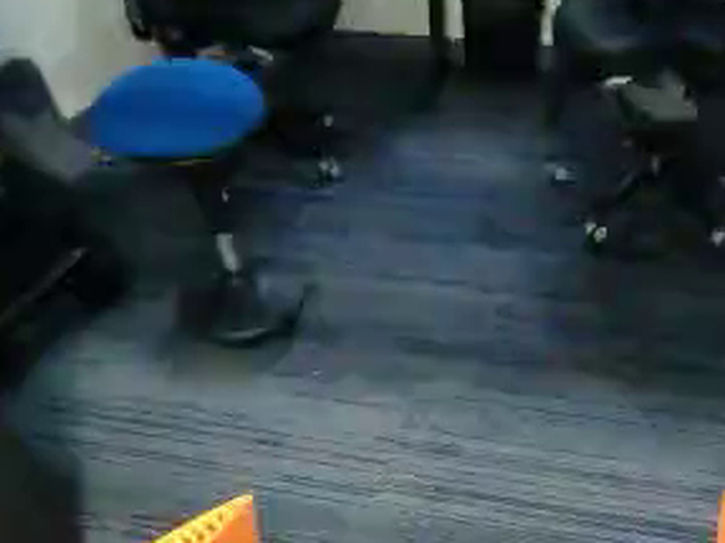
How much distance separates the camera from pixel x=473, y=173, in m?
2.14 m

Estimate how far pixel x=473, y=173 lies from the bin at x=506, y=8 in the physical scene. (in m)
0.84 m

Taking depth into account, what's the distance between pixel x=271, y=13 and pixel x=551, y=236, in m?
0.99 m

What's the range from the camera to pixel x=405, y=354, in m?
1.47 m

